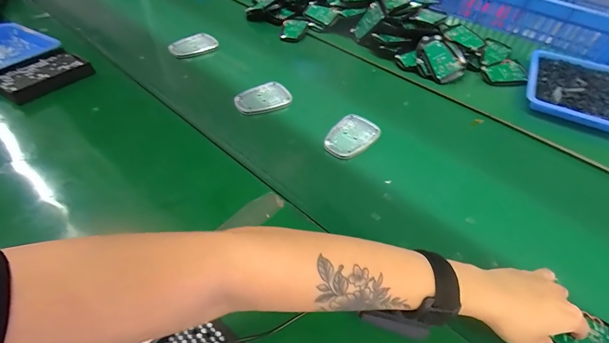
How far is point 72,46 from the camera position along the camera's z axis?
0.659 m

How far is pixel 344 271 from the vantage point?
211 mm

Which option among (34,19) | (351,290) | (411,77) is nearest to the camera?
(351,290)

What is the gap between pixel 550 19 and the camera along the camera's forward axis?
742 mm

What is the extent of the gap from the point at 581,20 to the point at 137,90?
1.004 metres

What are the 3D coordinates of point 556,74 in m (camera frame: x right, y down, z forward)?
(0.528, -0.203, 0.628)

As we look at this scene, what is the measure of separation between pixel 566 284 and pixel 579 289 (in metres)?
0.013

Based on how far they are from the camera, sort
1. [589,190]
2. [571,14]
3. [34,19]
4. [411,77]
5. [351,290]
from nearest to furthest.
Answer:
[351,290] → [589,190] → [411,77] → [571,14] → [34,19]

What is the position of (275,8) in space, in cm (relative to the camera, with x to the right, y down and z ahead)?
(-7.8, -44.0, 80.8)

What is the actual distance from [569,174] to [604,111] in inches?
5.67

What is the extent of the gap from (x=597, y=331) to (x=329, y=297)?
1.058 feet

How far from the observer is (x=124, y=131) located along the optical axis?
68.9 centimetres

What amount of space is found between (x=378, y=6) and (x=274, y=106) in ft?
1.202

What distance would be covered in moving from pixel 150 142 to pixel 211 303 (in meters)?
0.638

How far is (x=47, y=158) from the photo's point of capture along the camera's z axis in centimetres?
73.1

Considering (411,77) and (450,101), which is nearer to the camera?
(450,101)

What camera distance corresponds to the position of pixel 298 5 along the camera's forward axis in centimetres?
82.1

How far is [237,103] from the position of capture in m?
0.546

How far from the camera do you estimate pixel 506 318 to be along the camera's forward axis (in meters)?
0.253

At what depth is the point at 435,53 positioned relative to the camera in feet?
2.096

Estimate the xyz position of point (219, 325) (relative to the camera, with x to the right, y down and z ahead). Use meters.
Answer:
(-0.082, 0.150, 0.291)

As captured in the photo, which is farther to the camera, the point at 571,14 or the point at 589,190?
the point at 571,14

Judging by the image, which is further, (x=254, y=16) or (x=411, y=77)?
(x=254, y=16)
